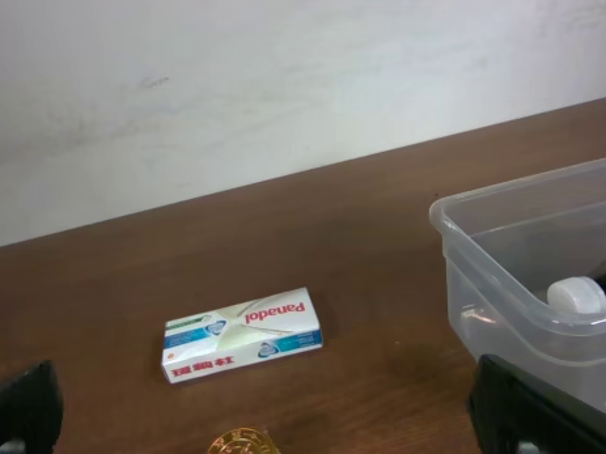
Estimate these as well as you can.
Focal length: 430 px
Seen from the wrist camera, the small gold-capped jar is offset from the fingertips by 1.0 centimetres left.
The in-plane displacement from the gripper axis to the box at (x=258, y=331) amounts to 0.9 centimetres left and 14.1 centimetres down.
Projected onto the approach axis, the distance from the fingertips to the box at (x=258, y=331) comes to 18.8 centimetres.
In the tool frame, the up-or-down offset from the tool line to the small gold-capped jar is 12.0 centimetres down.
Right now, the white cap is 27.8 centimetres from the gripper tips.
